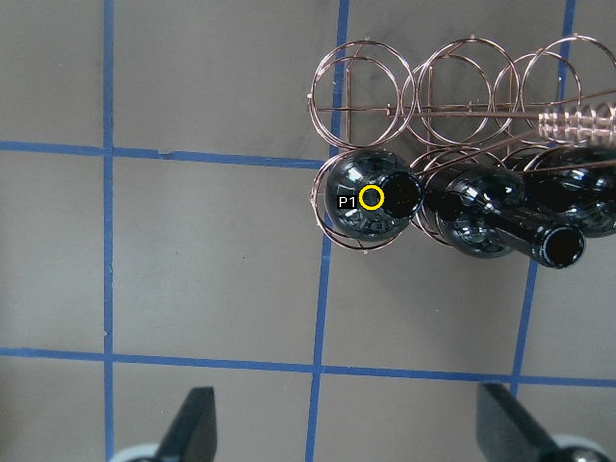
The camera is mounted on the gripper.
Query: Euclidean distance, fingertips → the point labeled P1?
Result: About 12.3 cm from the point labeled P1.
